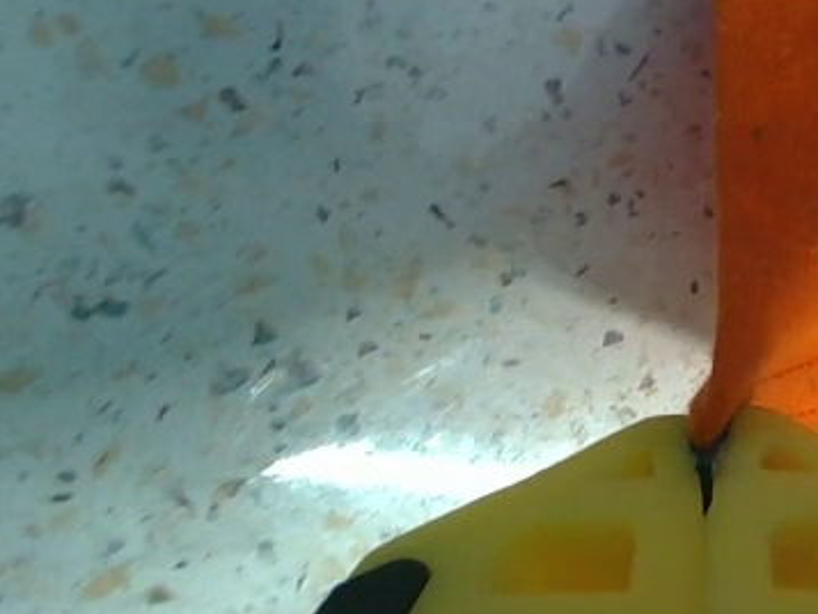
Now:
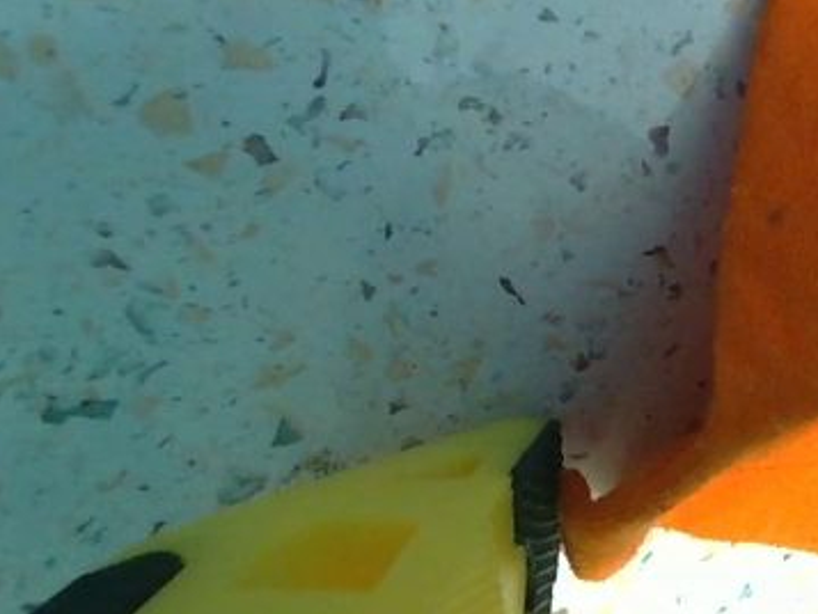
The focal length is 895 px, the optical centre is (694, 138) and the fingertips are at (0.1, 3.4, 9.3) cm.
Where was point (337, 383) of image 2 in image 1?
[303, 292]
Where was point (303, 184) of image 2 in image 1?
[267, 126]
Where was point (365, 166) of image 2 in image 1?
[315, 112]
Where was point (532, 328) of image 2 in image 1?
[461, 249]
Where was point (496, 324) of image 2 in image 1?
[429, 244]
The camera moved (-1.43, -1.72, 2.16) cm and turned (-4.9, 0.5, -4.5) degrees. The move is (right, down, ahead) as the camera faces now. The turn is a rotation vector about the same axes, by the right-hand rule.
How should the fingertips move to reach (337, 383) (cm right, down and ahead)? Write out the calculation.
In image 1: (303, 292)
Lens distortion: small
With the camera's turn undone = (303, 292) rotated by (4.9, -0.5, 4.5) degrees = (290, 184)
Shift in y = 184 - 383 = -199 px
Pixels from centre = 184 - 138 = 46 px
Depth = (focal length * move down - pixels from centre * move ahead) / shift = (895 * (-1.72) - 46 * 2.16) / (-199) = (-1539.4 - 99.36) / (-199) = -1638.76 / (-199) = 8.2 cm
Right of the camera = (x - centre x) * depth / focal length = (337 - 694) * 8.2 / 895 = -3.3 cm
Down from the camera = (y - centre y) * depth / focal length = (383 - 138) * 8.2 / 895 = 2.2 cm
From the fingertips = (right, down, depth) - fingertips = (-3.3, 2.2, 8.2) - (0.1, 3.4, 9.3) = (-3.4, -1.2, -1.1) cm
Between the fingers? maybe
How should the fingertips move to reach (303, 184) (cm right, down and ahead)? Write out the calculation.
In image 1: (267, 126)
Lens distortion: small
With the camera's turn undone = (267, 126) rotated by (4.9, -0.5, 4.5) degrees = (260, 15)
Shift in y = 15 - 184 = -169 px
Pixels from centre = 15 - 138 = -123 px
Depth = (focal length * move down - pixels from centre * move ahead) / shift = (895 * (-1.72) - (-123) * 2.16) / (-169) = (-1539.4 - (-265.68)) / (-169) = -1273.72 / (-169) = 7.5 cm
Right of the camera = (x - centre x) * depth / focal length = (303 - 694) * 7.5 / 895 = -3.3 cm
Down from the camera = (y - centre y) * depth / focal length = (184 - 138) * 7.5 / 895 = 0.4 cm
From the fingertips = (right, down, depth) - fingertips = (-3.3, 0.4, 7.5) - (0.1, 3.4, 9.3) = (-3.4, -3.0, -1.8) cm
Between the fingers? no
